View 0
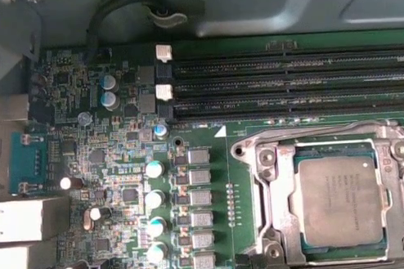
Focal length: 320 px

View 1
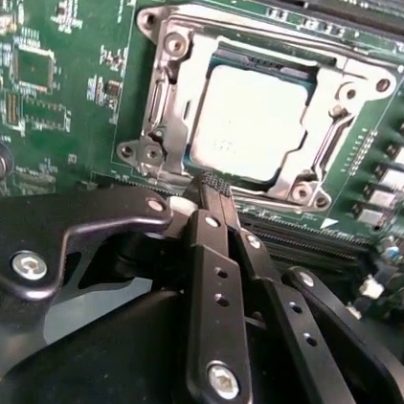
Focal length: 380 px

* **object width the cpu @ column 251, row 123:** 44 mm.
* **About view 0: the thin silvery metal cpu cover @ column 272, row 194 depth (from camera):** 161 mm.
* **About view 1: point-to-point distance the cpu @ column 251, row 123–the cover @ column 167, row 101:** 36 mm.
